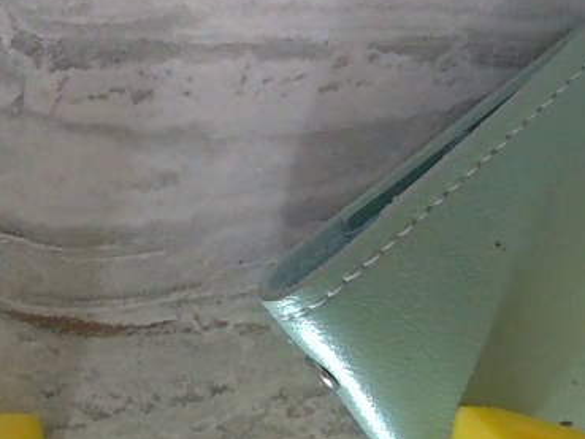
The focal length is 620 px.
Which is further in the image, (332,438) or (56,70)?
(332,438)

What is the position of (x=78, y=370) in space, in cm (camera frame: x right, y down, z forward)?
(-3.2, 2.2, 9.0)

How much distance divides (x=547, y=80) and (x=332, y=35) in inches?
1.21

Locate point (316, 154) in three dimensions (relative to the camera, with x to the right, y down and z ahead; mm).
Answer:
(3, -10, 96)

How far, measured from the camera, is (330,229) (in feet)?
0.314

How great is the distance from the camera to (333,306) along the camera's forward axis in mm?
85

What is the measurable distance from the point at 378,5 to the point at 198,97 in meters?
0.031

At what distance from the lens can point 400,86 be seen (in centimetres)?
9.8

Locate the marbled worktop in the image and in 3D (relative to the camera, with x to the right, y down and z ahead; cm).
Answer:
(116,143), at (-2.5, -1.1, 8.5)

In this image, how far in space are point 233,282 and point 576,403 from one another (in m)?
0.055

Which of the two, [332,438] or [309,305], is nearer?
[309,305]

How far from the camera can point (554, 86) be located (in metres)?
0.089

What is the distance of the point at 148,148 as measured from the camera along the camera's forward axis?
8.7 centimetres

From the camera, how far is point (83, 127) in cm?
8.4

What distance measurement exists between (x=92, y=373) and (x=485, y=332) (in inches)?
2.26

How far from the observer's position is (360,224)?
93 mm

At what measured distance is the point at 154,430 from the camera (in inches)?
3.77
